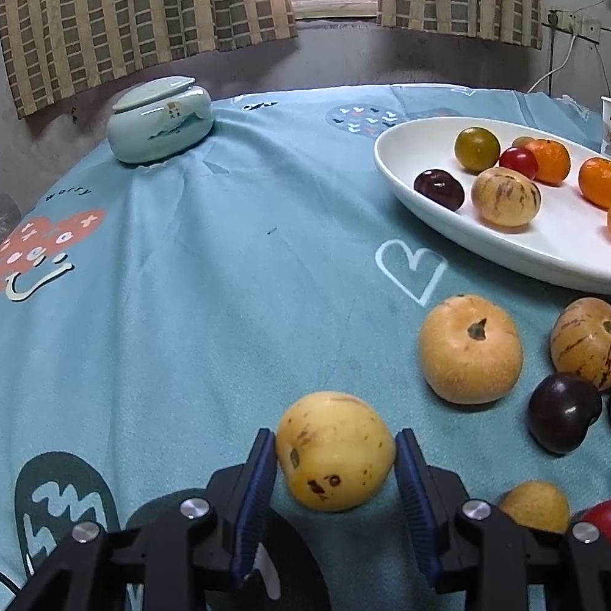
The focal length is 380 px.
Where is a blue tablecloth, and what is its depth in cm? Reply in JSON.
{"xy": [188, 298], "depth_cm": 19.4}
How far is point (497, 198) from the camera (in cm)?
19.7
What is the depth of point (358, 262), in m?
0.207
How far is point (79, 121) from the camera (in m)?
0.809
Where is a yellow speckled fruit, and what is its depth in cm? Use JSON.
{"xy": [336, 451], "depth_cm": 10.3}
